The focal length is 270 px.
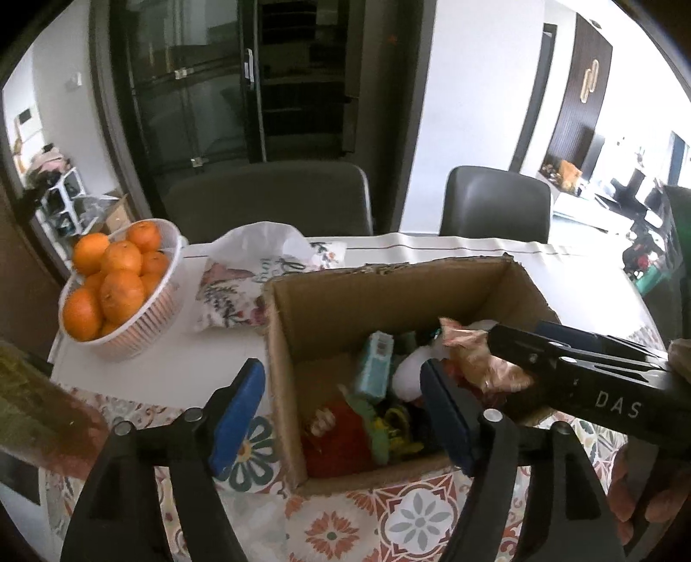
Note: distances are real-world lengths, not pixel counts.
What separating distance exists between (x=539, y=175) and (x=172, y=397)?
297.9 centimetres

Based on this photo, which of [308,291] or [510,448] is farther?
[308,291]

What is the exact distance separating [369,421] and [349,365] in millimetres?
93

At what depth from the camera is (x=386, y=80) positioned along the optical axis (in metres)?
0.994

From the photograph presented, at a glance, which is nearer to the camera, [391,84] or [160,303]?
[160,303]

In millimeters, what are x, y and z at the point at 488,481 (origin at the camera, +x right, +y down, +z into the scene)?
(37, 47, 47)

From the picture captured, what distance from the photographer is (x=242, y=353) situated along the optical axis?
0.314 meters

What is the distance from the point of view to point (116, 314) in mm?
233

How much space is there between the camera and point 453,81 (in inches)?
32.23

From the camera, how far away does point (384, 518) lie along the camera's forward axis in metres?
0.198

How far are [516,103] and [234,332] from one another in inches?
60.33

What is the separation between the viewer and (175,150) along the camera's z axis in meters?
1.040

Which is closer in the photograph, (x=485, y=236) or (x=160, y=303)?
(x=160, y=303)

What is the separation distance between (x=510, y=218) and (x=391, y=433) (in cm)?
56.3

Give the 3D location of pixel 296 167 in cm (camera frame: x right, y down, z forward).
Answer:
(-7.8, -21.3, 40.8)

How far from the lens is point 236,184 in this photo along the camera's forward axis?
405 mm

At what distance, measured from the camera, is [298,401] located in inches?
10.70

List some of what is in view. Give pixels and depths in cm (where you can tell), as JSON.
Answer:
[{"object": "red plush", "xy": [340, 440], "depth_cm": 20.7}, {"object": "open cardboard box", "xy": [388, 298], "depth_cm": 23.3}, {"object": "teal carton", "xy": [374, 368], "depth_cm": 24.0}, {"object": "tan biscuit packet", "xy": [480, 359], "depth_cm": 17.5}, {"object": "floral tissue pack", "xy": [258, 276]}]
